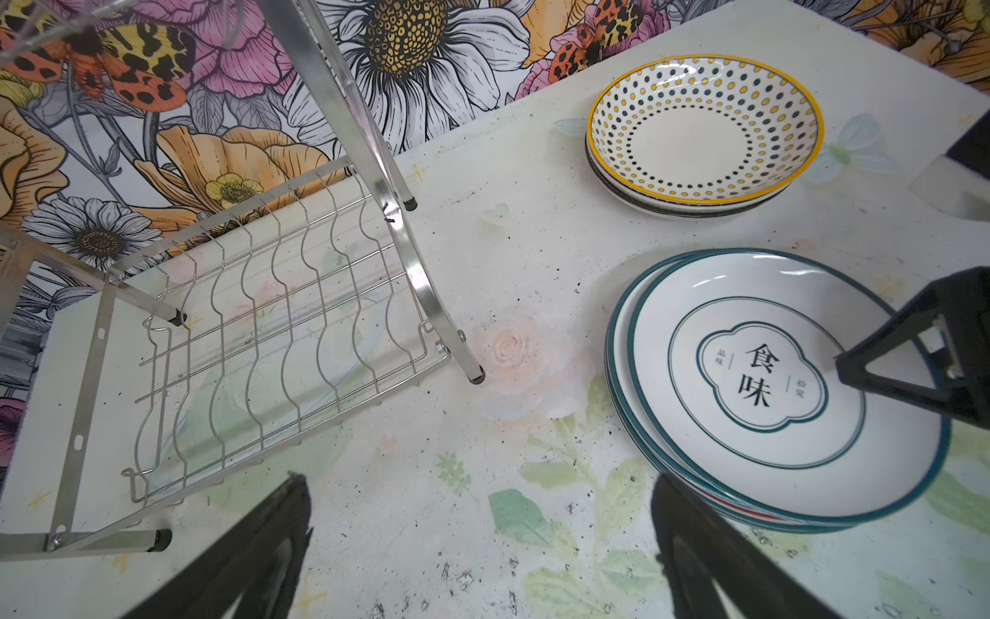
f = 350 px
depth of the Chinese-character plate near (816, 452) = 0.237 m.
the dish rack near (290, 319) left/right of gripper = Left.
Wrist-cam up/down from the gripper axis toward the dotted plate near (703, 127) = Up.
depth of the dotted plate near (703, 127) = 0.374 m.
L/R of the Chinese-character plate near (816, 452) w.r.t. gripper = Right.
the dotted plate near (703, 127) lateral position vs fingertips = 0.243 m right.
